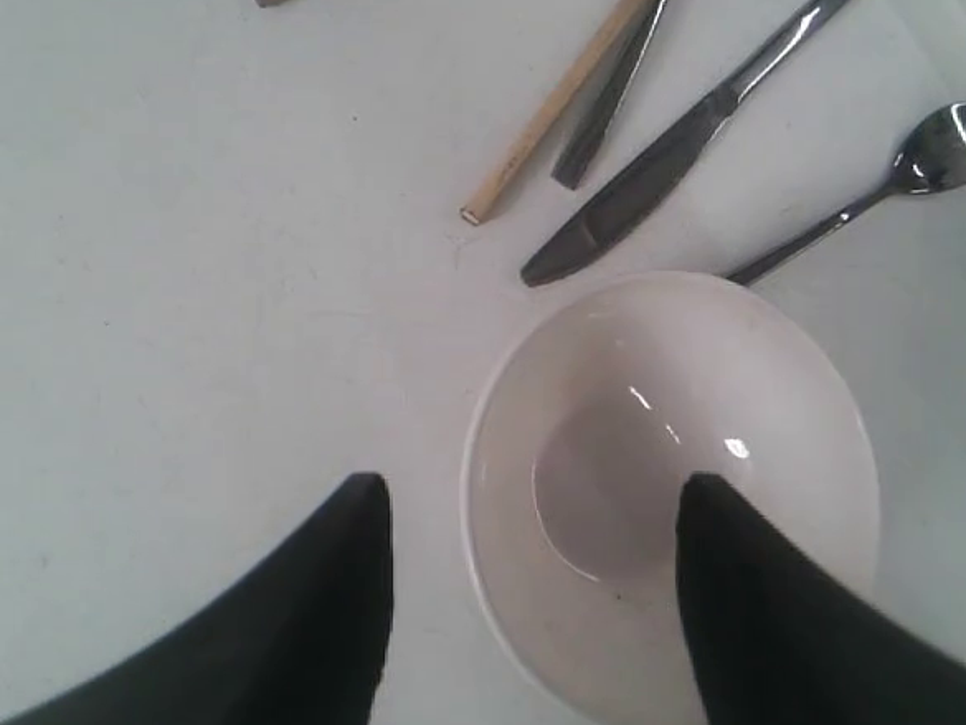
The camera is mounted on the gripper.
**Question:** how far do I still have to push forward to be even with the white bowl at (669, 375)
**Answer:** 0.122m

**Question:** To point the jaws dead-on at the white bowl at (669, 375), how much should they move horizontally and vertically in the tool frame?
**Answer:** right by 0.042m / down by 0.031m

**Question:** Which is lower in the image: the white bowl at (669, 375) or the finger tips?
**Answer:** the finger tips

